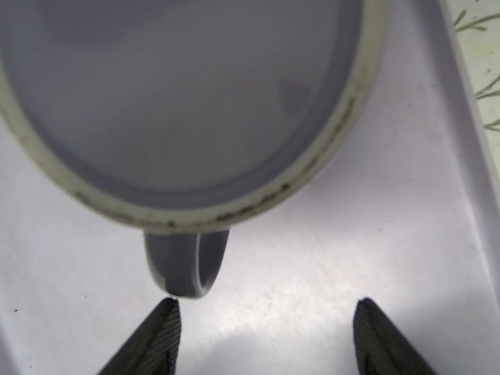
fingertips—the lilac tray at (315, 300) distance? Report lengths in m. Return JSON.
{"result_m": 0.057}
